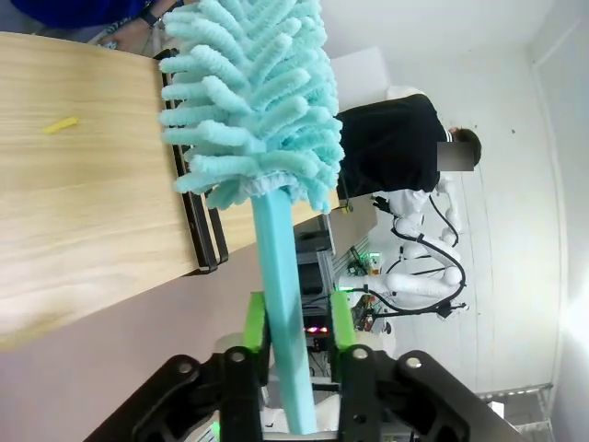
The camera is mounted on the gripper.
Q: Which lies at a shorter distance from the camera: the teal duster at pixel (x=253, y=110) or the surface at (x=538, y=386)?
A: the teal duster at pixel (x=253, y=110)
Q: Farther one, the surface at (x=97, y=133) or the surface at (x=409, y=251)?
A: the surface at (x=409, y=251)
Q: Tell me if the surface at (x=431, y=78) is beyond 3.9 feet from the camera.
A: yes
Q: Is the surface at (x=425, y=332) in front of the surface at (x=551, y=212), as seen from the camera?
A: no
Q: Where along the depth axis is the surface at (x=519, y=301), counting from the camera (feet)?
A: 9.4 feet
